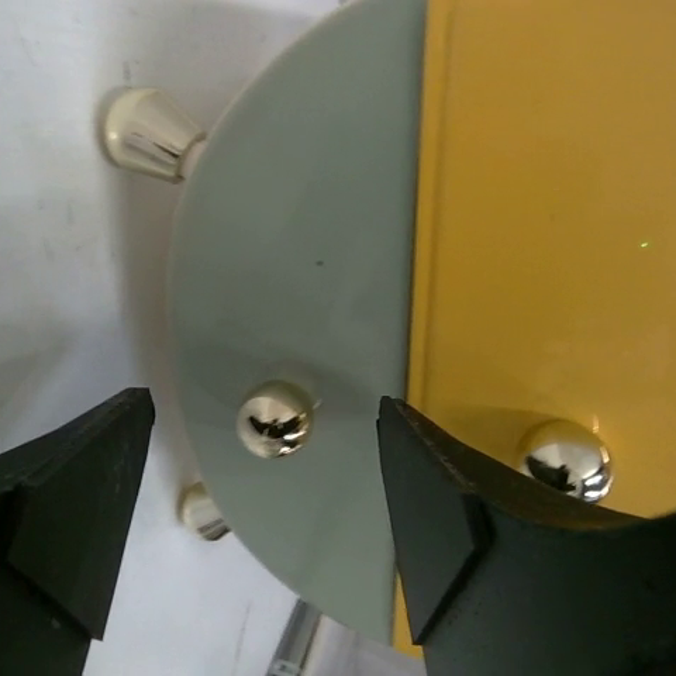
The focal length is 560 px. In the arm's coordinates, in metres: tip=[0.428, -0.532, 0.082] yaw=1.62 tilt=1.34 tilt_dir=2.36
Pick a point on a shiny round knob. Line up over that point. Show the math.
Shiny round knob: pixel (275, 421)
Spot straight below the gripper: (75, 386)
Offset right in the picture ≈ 0.009 m
Offset up in the picture ≈ -0.007 m
Picture right, in the arm's axes = (cos(yaw), sin(yaw)) = (cos(1.62), sin(1.62)) = (-0.049, 0.999)
Picture up, in the arm's axes = (-sin(yaw), cos(yaw)) = (-0.999, -0.049)
Move = offset right * picture right + offset up * picture up = 0.009 * (-0.049, 0.999) + (-0.007) * (-0.999, -0.049) = (0.007, 0.009) m
Goal = tip + move = (0.428, -0.532) + (0.007, 0.009) = (0.435, -0.523) m
Length of the move = sqrt(0.007^2 + 0.009^2) = 0.011 m
Lined up before the move (within 0.02 m)? 0.011 < 0.02, so yes
